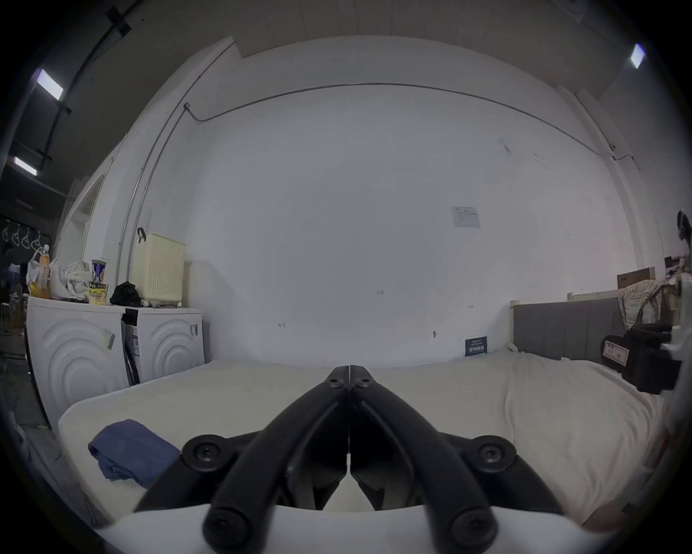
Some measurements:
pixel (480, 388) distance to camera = 63 cm.
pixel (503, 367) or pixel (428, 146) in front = Pixel (503, 367).
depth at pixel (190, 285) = 139 cm.
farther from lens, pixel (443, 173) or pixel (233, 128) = Pixel (233, 128).
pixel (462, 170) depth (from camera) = 135 cm.
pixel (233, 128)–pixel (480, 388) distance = 288 cm.
